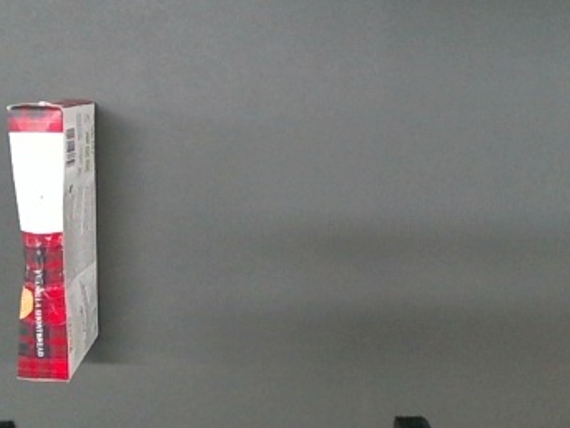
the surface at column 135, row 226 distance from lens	0.544 m
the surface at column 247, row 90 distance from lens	0.529 m
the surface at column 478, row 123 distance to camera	0.546 m
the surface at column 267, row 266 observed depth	0.557 m
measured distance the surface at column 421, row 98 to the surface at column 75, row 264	0.308 m
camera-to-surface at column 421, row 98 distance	0.539 m
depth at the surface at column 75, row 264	0.475 m
